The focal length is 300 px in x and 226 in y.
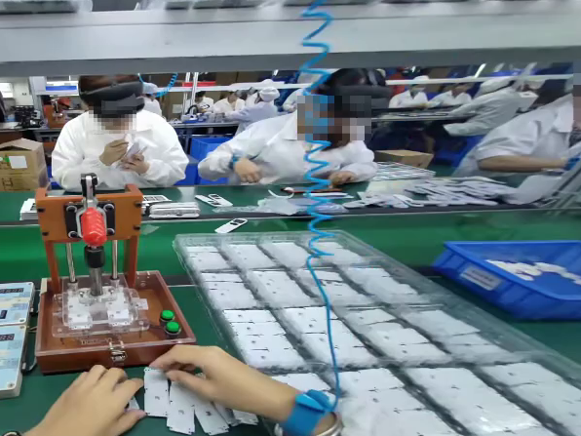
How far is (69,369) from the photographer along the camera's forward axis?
295 mm

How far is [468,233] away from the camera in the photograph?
234.5 cm

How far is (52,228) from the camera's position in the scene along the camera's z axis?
280 mm

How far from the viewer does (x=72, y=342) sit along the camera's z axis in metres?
0.301

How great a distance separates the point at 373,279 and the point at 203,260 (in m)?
0.297

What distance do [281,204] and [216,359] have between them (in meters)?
0.790

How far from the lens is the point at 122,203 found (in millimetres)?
318

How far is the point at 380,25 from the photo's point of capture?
0.494 metres

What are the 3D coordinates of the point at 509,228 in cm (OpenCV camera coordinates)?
(64.4, 6.6, 161.6)

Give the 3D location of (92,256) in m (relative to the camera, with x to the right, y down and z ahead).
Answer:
(-0.191, 0.052, 0.289)

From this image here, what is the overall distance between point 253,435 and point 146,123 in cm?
108.0

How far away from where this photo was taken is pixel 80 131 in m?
0.915

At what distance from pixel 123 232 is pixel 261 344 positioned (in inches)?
10.92

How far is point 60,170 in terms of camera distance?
885mm

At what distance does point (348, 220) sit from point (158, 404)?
1.525m

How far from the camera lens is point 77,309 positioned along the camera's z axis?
0.312 meters

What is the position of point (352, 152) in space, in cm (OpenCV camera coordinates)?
(20.1, -33.4, 156.5)
